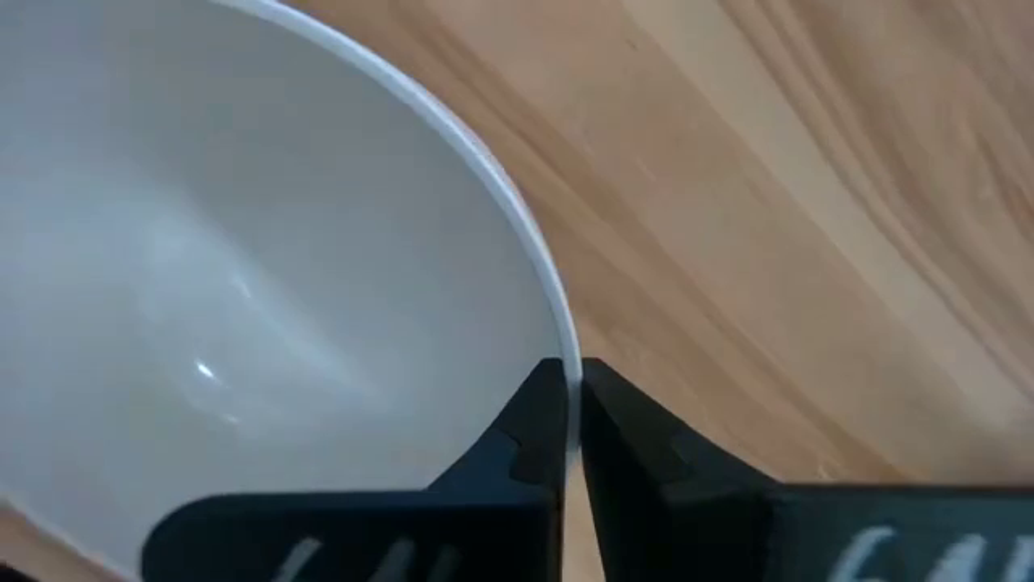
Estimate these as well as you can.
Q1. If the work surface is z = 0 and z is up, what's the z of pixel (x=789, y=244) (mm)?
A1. roughly 0 millimeters

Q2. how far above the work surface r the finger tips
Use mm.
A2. roughly 70 millimeters

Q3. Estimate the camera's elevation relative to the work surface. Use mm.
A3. roughly 160 millimeters

